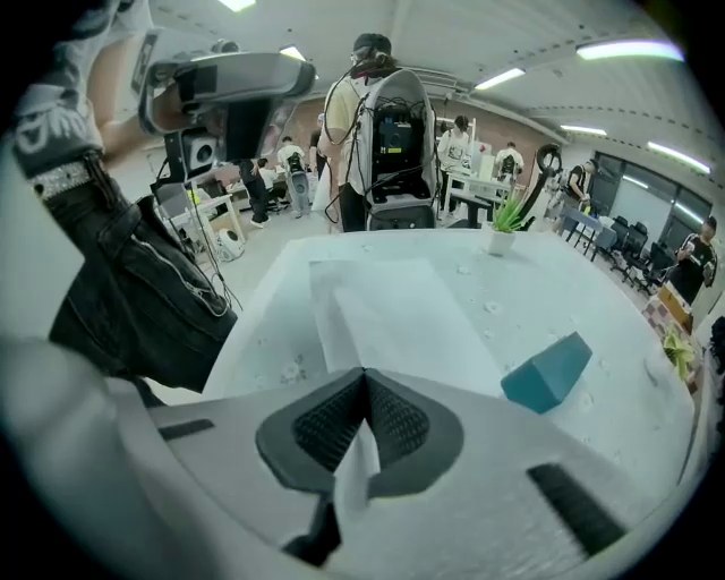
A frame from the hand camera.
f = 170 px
camera depth of the paper @ (397, 317) ... 176 millimetres
the spot at (494, 280) or the spot at (288, 209) in front ... The spot at (494, 280)
camera-to-spot at (264, 344) distance ... 154 millimetres
depth offset the spot at (468, 193) relative to the spot at (315, 250) ... 1412 millimetres
the spot at (288, 209) to the paper @ (397, 317) dist ... 4175 millimetres
the spot at (366, 264) depth from viewpoint ... 257 millimetres
